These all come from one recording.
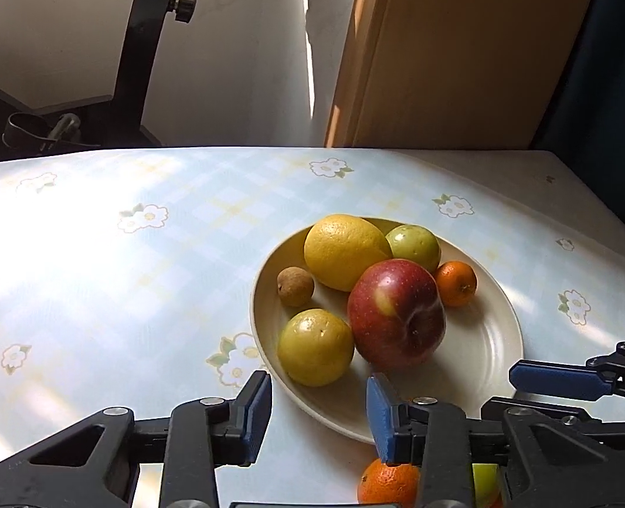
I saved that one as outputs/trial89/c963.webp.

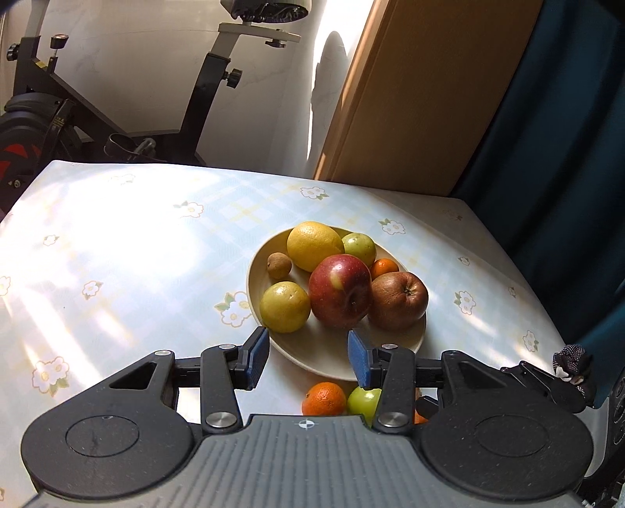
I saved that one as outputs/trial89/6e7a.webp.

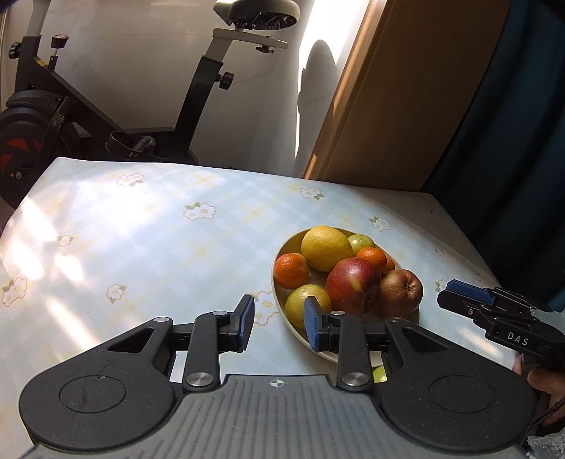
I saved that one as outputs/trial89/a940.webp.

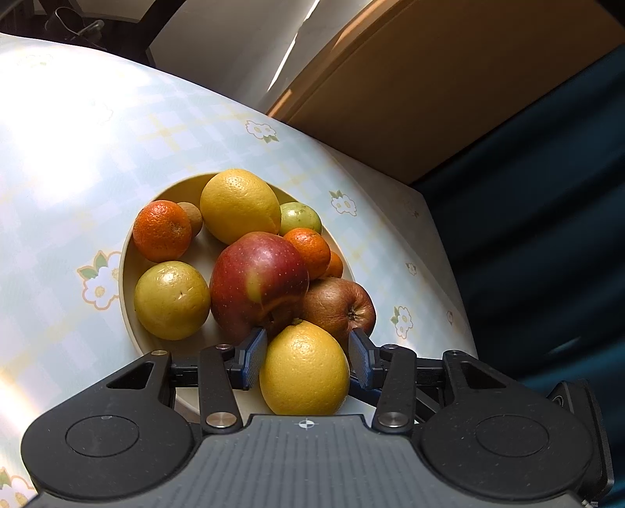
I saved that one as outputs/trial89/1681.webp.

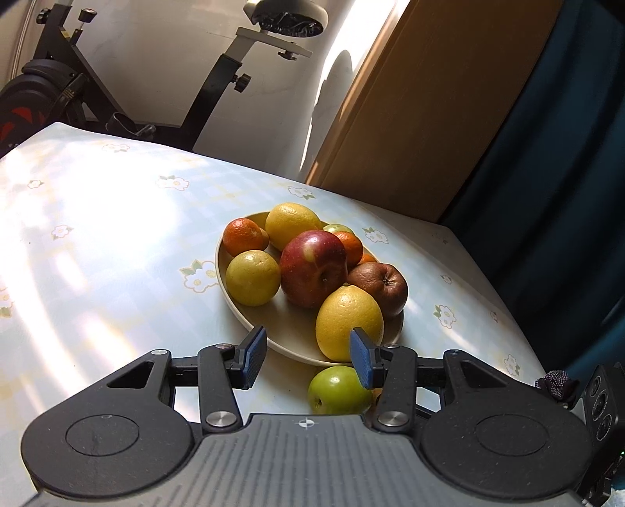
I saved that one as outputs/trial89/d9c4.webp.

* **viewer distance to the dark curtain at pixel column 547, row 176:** 0.44 metres.
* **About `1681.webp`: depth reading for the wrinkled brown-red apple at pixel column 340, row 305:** 0.20 metres.
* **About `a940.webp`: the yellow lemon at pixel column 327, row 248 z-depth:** 0.30 metres.
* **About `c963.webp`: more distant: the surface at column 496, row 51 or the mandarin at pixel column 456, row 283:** The surface at column 496, row 51.
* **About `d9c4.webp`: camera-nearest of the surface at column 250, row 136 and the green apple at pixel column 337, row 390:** The green apple at pixel column 337, row 390.
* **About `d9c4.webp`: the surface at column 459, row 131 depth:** 0.48 metres.
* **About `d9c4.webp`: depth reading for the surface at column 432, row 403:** 0.25 metres.
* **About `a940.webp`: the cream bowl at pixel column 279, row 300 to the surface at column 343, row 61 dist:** 0.46 metres.
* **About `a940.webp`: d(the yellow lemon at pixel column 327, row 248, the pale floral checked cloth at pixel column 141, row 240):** 0.22 metres.
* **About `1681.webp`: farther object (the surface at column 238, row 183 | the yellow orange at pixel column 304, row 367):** The surface at column 238, row 183.
